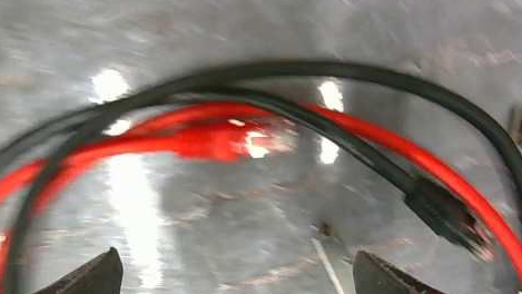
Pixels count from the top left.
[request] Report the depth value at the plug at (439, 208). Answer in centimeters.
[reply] 15.6 cm
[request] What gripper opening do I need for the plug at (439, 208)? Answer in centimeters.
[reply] 1.4 cm
